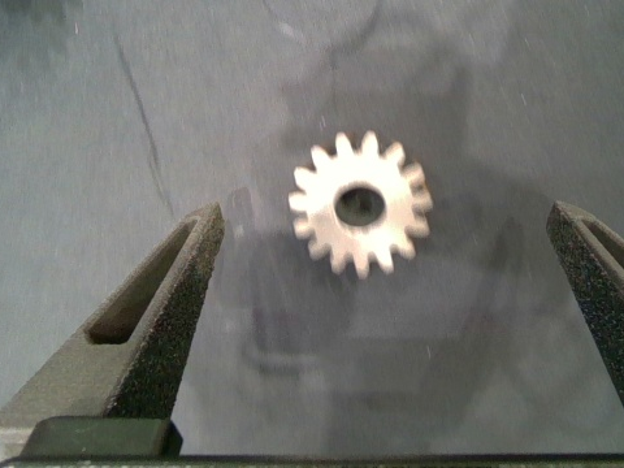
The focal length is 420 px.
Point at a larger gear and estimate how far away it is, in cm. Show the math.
Location: (362, 203)
Edges: (347, 138), (371, 259)
Apparent span = √((371 − 347)² + (259 − 138)²) = 123 px
True span ≈ 3.8 cm
Depth = focal length × true span / apparent span = 420 × 3.8 / 123 = 13.0 cm
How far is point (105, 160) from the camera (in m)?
0.153
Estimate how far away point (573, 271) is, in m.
0.109
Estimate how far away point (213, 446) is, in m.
0.190
